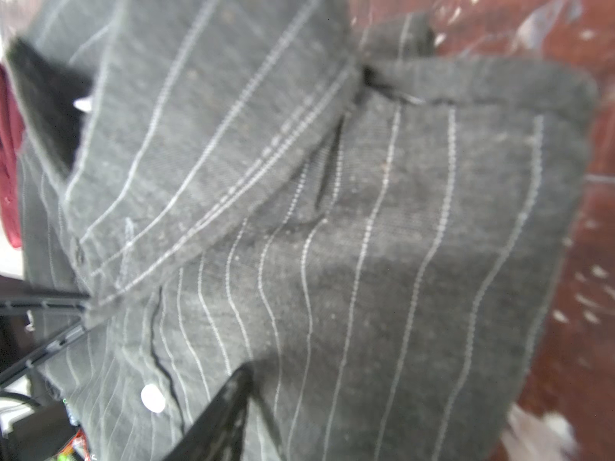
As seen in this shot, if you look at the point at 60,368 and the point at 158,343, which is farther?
the point at 60,368

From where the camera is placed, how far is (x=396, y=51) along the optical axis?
0.067m

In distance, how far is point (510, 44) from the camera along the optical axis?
0.209ft

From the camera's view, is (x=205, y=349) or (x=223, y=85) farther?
(x=205, y=349)

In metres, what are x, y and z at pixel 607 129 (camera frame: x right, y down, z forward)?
(0.067, -0.021, 0.056)

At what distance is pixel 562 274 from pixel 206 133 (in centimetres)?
9.1

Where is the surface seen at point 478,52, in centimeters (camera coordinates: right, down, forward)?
(4.5, -4.3, 6.7)

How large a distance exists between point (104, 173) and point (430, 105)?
0.094 metres

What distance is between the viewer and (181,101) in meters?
0.061

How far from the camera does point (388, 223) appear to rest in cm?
6.2

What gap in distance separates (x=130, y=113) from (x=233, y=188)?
0.098ft

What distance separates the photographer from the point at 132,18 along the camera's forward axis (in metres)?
0.056

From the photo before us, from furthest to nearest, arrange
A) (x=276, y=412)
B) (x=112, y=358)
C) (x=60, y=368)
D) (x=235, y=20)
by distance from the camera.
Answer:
(x=60, y=368) > (x=112, y=358) > (x=276, y=412) > (x=235, y=20)

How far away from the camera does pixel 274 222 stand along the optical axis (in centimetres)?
7.4

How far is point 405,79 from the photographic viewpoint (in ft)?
0.202

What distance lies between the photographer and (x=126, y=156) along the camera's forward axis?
0.074 metres

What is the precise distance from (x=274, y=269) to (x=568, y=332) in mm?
75

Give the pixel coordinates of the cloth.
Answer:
(354, 239)
